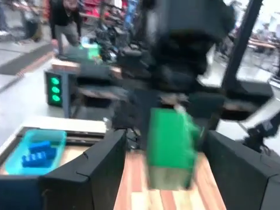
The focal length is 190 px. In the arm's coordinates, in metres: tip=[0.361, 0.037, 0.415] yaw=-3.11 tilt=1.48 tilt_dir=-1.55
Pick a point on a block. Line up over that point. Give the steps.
Block: pixel (172, 148)
Spot straight below the gripper: (169, 139)
Gap right in the image ≈ 0.000 m
Gap up in the image ≈ -0.014 m
Image right, in the arm's axes = (cos(yaw), sin(yaw)) = (cos(-3.11), sin(-3.11)) = (-1.000, -0.032)
Image up, in the arm's axes = (-sin(yaw), cos(yaw)) = (0.032, -1.000)
Move = gap right · image right + gap up · image up = 0.000 · (-1.000, -0.032) + (-0.014) · (0.032, -1.000) = (0.000, 0.014) m
New position = tip + move = (0.361, 0.037) + (0.000, 0.014) = (0.361, 0.051) m
Distance to move = √(0.000² + 0.014²) = 0.014 m
Lined up before the move (within 0.02 m)? 0.014 < 0.02, so yes
